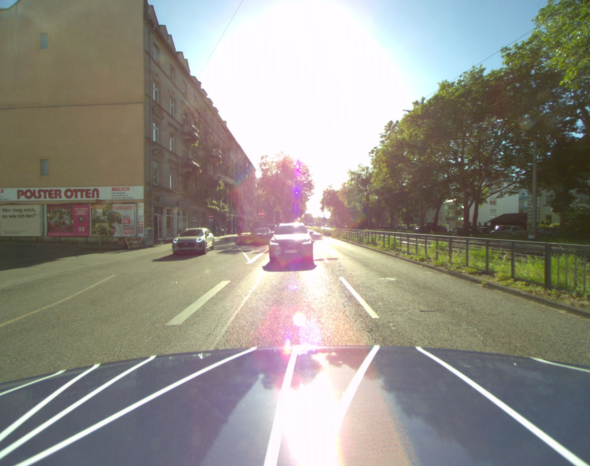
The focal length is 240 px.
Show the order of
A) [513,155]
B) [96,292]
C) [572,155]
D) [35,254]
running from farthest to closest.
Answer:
[513,155]
[572,155]
[35,254]
[96,292]

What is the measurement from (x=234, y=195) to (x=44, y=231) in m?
27.8

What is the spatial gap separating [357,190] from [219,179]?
45.5 m

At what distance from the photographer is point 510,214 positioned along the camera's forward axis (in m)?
47.9

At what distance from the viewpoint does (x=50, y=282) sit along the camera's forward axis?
8.06 meters

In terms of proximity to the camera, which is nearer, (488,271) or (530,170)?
(488,271)

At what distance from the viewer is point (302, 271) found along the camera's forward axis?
27.7 ft

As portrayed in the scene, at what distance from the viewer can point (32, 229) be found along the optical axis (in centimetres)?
1914

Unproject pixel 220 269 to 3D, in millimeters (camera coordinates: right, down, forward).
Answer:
(-2923, 1435, 9480)

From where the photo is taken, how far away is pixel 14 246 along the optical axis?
684 inches

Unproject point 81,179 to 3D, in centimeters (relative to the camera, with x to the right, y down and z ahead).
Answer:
(-1668, -424, 1867)

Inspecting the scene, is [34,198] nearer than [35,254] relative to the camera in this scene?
No

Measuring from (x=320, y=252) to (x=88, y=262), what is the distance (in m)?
11.9

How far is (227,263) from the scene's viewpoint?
11.0 m

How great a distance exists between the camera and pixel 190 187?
26.2 m

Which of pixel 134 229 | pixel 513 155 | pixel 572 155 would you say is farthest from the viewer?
pixel 513 155

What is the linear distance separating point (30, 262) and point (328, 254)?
46.4ft

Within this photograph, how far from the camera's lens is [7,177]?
63.5 feet

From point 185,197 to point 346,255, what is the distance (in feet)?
63.6

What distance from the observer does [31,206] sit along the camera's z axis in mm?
19041

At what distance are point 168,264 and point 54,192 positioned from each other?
1582cm

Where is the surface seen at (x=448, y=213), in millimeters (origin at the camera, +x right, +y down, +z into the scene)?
(41862, -5415, 64452)

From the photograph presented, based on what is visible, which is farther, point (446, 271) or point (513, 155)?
point (513, 155)
